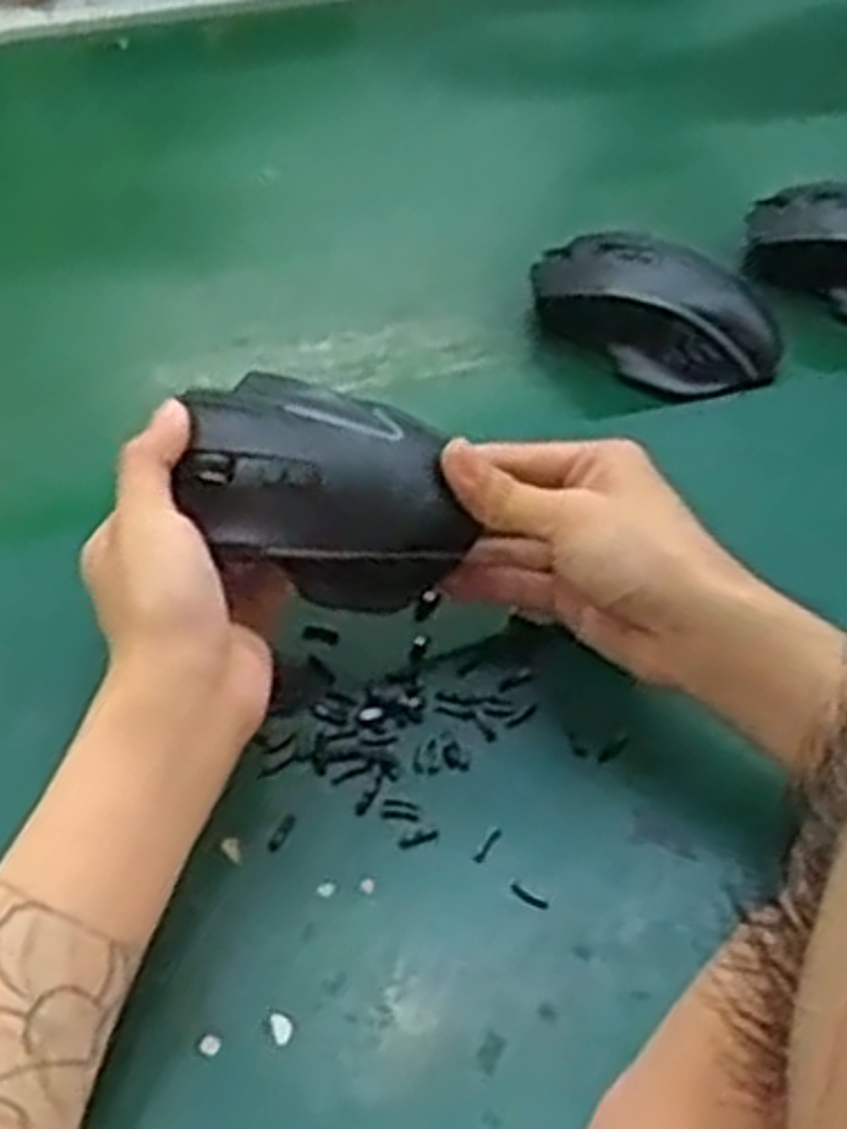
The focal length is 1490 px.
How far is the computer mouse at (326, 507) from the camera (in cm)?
52.7
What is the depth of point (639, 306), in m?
0.646
